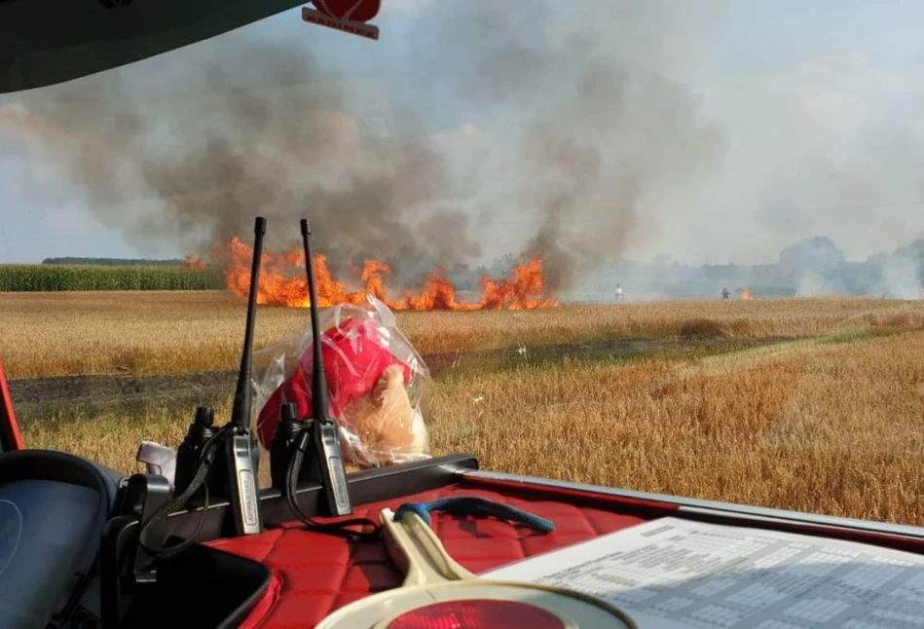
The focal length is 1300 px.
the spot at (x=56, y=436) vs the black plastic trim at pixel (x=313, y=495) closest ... The black plastic trim at pixel (x=313, y=495)
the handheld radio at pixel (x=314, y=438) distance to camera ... 1.16 meters
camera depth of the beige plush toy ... 1.30 meters
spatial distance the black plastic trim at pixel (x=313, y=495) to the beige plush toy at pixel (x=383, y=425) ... 0.17 meters
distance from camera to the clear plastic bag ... 1.30 meters
